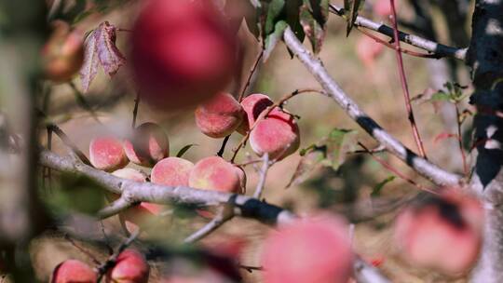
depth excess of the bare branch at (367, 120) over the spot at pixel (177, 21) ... 21 centimetres
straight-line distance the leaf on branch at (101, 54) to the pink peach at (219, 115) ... 15 centimetres
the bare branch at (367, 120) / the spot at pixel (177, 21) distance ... 27 centimetres
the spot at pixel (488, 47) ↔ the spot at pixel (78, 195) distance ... 44 centimetres
